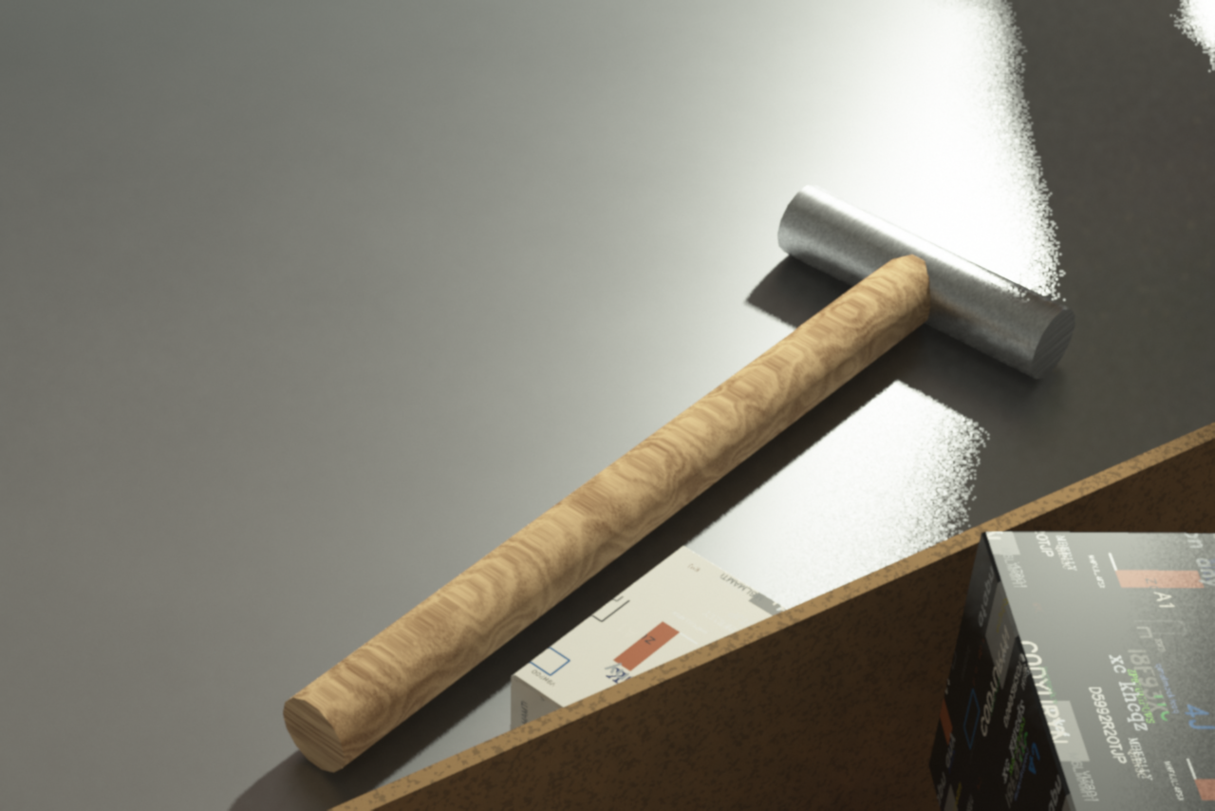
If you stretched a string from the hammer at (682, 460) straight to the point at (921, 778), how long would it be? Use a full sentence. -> From the hammer at (682, 460) to the point at (921, 778) it is 0.160 metres.
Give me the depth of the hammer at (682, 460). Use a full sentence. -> The distance from the camera to the hammer at (682, 460) is 0.803 metres.
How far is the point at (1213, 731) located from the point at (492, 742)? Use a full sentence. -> The direct distance between the point at (1213, 731) and the point at (492, 742) works out to 0.159 metres.
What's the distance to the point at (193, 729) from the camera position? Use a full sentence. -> The point at (193, 729) lies at roughly 0.737 metres from the camera.
